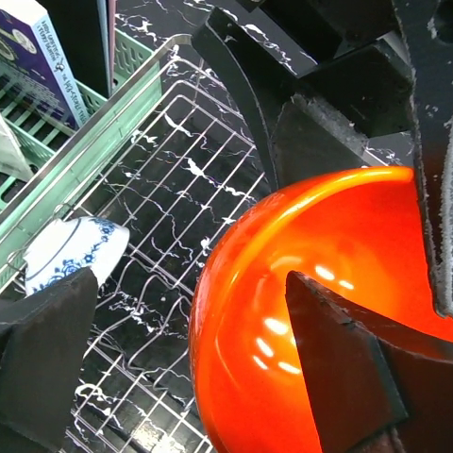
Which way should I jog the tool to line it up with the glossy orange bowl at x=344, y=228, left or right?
Right.
